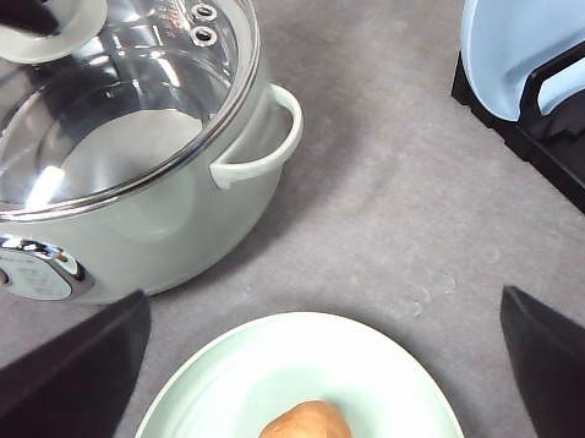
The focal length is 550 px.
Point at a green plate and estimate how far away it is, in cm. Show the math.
Location: (275, 362)
Edge pixels: (160, 391), (441, 391)
Apparent size = 441 − 160 = 281 px
True size ≈ 17.1 cm
Distance = focal length × true size ÷ apparent size = 550 × 17.1 ÷ 281 = 33.5 cm
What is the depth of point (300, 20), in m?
0.57
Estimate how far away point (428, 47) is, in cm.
53.7
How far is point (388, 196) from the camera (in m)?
0.44
